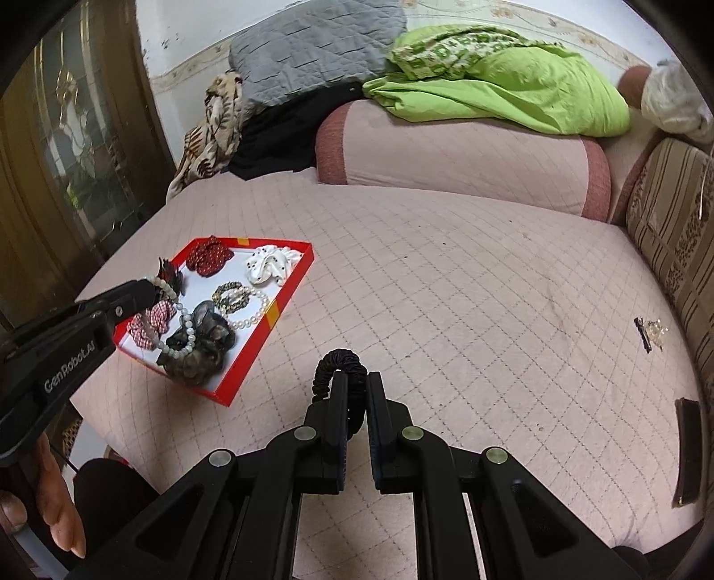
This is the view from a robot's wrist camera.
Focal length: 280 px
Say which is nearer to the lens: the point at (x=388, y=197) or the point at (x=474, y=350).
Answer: point at (x=474, y=350)
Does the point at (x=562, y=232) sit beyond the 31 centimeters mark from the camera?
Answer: yep
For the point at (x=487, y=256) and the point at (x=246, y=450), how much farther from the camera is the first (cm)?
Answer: 16.4
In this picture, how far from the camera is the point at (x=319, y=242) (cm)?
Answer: 45.8
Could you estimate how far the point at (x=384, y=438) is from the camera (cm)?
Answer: 7.7
